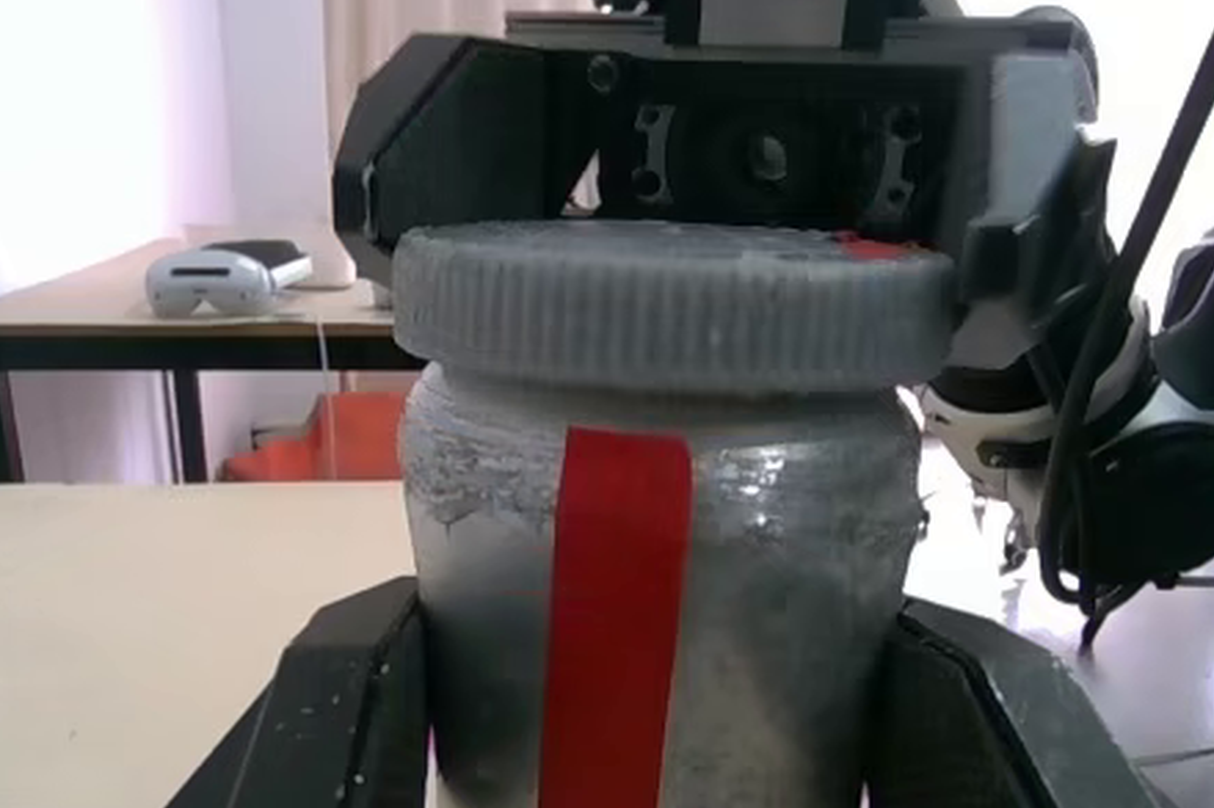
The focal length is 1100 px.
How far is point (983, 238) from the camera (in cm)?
7.5
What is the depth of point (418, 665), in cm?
9.1
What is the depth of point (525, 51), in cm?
13.8
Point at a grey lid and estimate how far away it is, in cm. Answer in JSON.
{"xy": [696, 310], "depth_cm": 7.3}
